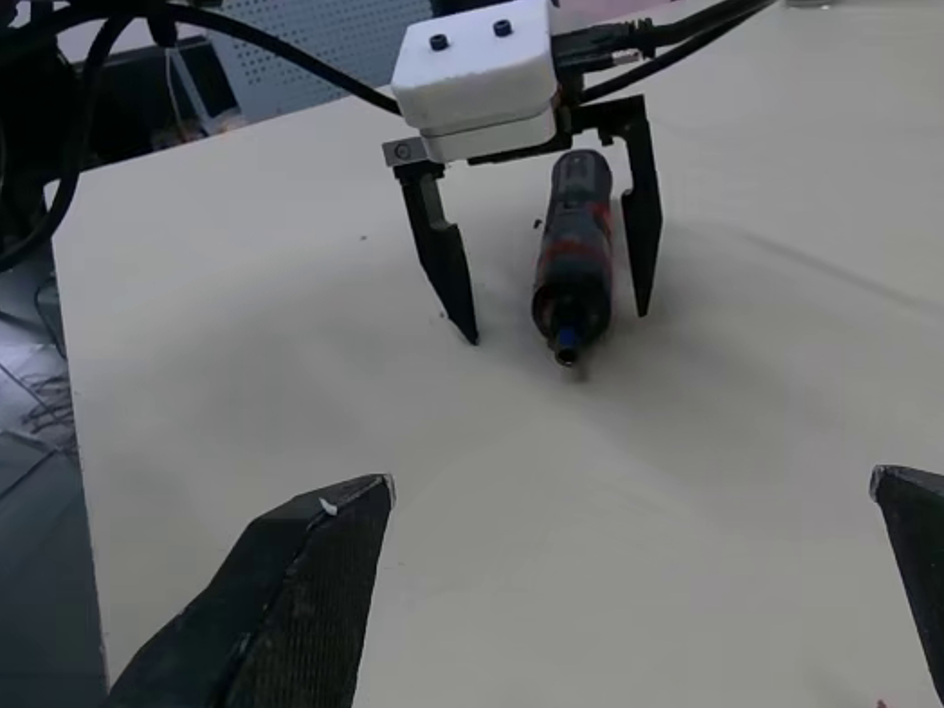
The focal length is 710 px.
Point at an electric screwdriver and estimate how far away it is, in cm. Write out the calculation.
Position in the image: (573, 276)
Edge pixels: (540, 256), (612, 260)
Apparent size = sqrt((612 - 540)**2 + (260 - 256)**2) = 72 px
Physical size ~ 3.0 cm
Distance = focal length * physical size / apparent size = 710 * 3.0 / 72 = 29.6 cm
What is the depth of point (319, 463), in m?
0.266
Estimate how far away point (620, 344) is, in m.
0.298
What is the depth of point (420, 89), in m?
0.207
